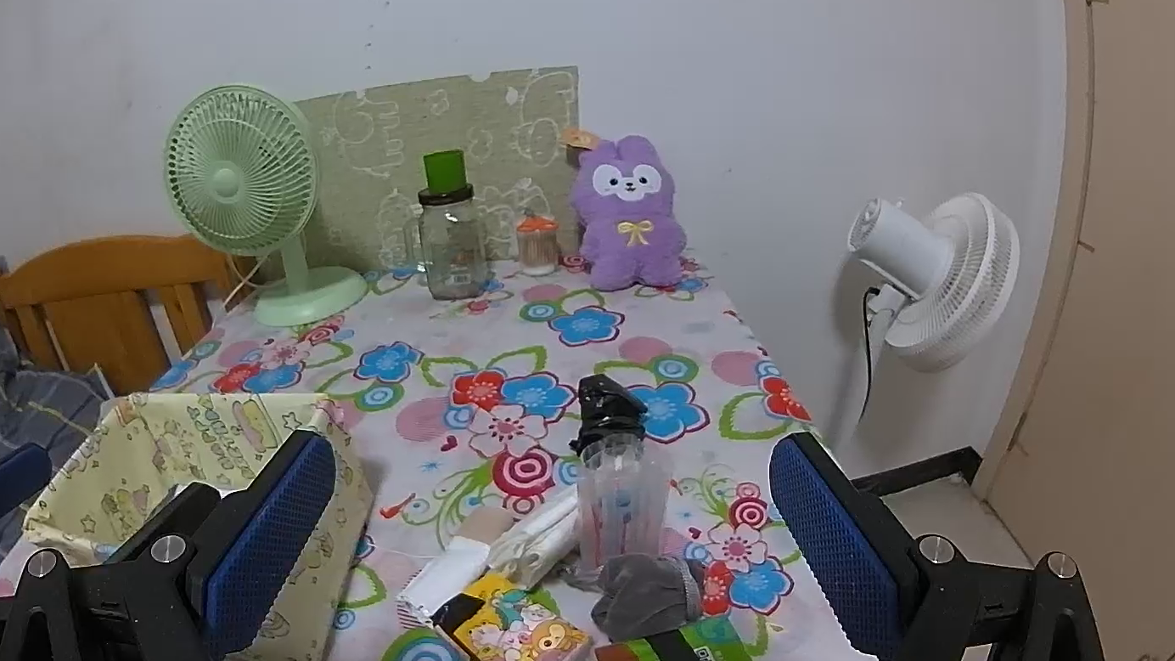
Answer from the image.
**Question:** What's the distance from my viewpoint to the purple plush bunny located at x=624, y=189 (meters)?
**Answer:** 0.671 m.

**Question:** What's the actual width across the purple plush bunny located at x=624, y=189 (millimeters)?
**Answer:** 120 mm.

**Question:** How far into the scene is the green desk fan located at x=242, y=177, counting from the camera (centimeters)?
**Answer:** 52.1 cm.

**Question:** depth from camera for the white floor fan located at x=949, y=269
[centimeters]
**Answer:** 59.9 cm.

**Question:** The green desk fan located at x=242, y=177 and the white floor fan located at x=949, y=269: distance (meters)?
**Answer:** 0.944 m.

